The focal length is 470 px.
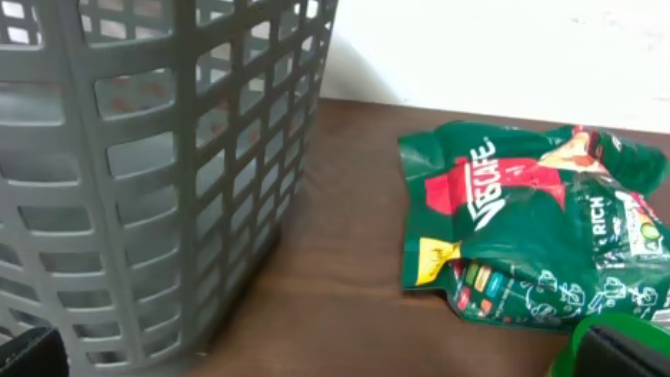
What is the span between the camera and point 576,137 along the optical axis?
357mm

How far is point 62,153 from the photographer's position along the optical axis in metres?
0.141

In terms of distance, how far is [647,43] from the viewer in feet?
1.888

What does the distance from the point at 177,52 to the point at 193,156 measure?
41 millimetres

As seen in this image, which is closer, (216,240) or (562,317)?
(216,240)

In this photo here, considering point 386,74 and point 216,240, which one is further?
point 386,74

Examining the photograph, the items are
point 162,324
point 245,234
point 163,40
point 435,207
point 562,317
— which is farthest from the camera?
point 435,207

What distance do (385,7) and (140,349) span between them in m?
0.474

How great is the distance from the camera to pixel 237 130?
0.653 ft

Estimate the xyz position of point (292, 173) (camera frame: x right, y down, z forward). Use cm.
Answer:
(-3.0, -1.0, 32.4)

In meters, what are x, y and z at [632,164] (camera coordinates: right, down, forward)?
(0.251, -0.020, 0.396)

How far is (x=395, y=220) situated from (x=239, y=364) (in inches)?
7.58

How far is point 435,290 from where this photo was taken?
34.7 cm

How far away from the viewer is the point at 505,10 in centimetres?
55.7

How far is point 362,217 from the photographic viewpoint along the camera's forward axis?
41.3 cm

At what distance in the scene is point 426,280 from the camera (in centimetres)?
31.6

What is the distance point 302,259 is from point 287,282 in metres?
0.027

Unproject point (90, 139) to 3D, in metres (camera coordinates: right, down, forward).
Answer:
(-0.072, -0.014, 0.134)

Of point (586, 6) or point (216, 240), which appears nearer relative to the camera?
point (216, 240)

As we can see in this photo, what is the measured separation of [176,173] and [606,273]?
268mm

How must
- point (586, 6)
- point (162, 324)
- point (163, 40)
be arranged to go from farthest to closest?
point (586, 6)
point (162, 324)
point (163, 40)

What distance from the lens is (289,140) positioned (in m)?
0.282

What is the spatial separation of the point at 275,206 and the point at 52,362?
22.3 cm
